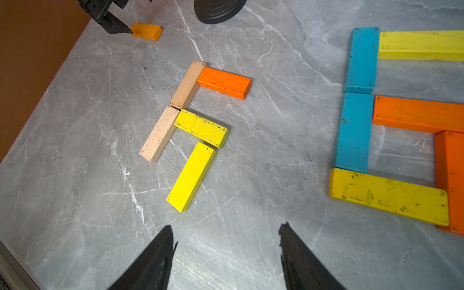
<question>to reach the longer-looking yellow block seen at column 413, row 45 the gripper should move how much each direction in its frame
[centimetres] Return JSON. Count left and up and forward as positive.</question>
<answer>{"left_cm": -22.4, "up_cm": 9.7, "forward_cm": 16.4}</answer>
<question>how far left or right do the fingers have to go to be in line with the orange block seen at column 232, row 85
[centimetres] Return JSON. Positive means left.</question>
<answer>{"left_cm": -0.7}</answer>
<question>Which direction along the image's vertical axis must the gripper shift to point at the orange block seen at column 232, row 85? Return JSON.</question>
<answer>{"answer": "up"}</answer>
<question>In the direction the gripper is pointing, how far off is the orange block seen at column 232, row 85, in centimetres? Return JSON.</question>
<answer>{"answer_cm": 20.4}</answer>
